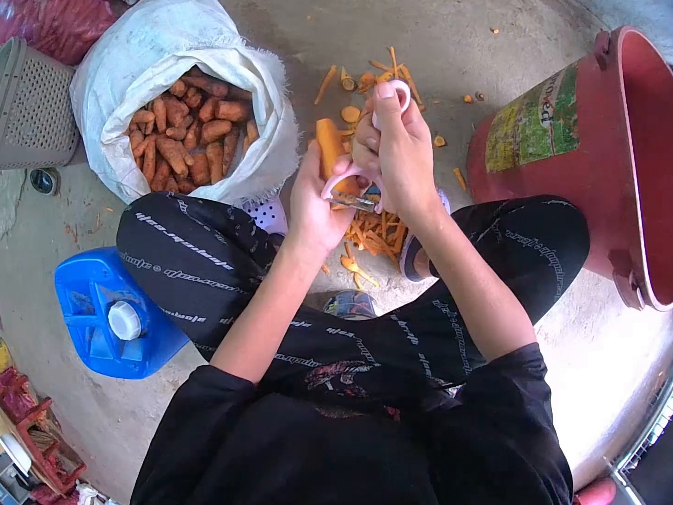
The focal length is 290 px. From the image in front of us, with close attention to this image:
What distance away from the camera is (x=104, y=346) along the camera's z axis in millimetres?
406

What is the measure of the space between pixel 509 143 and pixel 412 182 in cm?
36.6

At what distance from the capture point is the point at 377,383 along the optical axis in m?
0.338

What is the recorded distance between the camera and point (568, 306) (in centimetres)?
74.7

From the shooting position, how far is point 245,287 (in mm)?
348

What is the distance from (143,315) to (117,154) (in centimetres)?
38.7

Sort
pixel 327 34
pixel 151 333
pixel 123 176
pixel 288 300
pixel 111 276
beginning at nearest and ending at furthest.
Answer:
1. pixel 288 300
2. pixel 111 276
3. pixel 151 333
4. pixel 123 176
5. pixel 327 34

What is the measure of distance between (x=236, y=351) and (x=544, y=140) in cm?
52.3

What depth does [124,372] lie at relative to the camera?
16.27 inches

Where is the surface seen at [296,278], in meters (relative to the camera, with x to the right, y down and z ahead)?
(-0.043, 0.028, 0.304)

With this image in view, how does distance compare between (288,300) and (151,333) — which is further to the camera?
(151,333)

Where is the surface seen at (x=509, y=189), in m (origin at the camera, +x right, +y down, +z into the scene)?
(0.338, -0.120, 0.469)

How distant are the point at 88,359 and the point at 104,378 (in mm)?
619

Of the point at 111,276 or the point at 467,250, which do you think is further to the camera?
the point at 111,276

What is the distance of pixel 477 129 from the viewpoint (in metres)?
0.633

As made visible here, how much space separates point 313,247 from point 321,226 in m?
0.023

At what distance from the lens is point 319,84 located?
25.35 inches

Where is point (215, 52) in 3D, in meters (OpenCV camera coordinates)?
(-0.246, -0.414, 0.441)

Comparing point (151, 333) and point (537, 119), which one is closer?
point (537, 119)

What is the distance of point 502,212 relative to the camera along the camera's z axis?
1.177 feet

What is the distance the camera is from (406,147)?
0.733 feet

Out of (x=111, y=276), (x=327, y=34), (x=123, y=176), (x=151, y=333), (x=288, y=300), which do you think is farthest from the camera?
(x=327, y=34)

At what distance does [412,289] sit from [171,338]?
591mm
